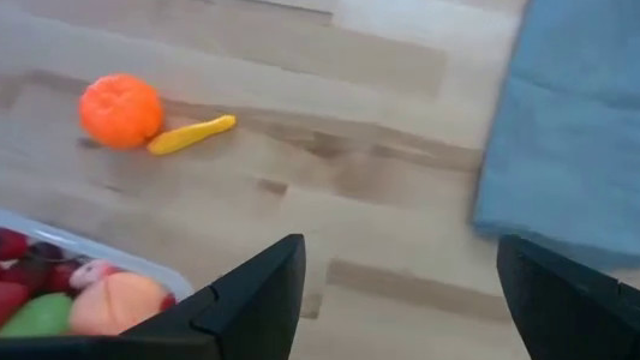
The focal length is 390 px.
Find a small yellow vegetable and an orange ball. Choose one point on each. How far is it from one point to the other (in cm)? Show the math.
Small yellow vegetable: pixel (183, 137), depth ≈ 28.6 cm
Orange ball: pixel (119, 106), depth ≈ 26.2 cm
Difference across the image ≈ 3.6 cm
Depth difference = 28.6 - 26.2 = 2.4 cm
Straight-line distance = √(difference across the image² + depth difference²) = √(3.6² + 2.4²) = 4.3 cm
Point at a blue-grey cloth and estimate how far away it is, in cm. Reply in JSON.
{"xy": [573, 187], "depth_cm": 28.0}
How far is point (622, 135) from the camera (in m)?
0.289
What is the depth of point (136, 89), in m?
0.267
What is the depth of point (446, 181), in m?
0.290
